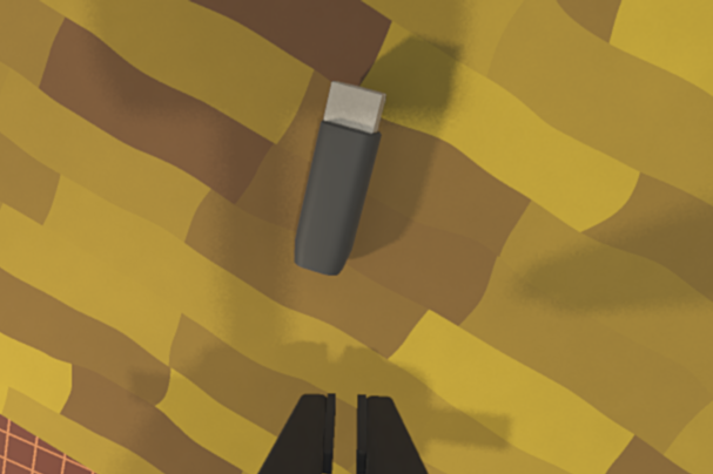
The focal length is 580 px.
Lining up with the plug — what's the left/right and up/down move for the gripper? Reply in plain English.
Needs 0.2 centimetres to the left and 4.7 centimetres up to point at the plug.
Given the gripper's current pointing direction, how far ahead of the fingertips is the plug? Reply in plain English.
Looks like 2.7 centimetres.
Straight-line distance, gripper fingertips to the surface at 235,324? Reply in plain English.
I'd put it at 5.1 centimetres.
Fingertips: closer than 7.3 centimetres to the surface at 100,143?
no
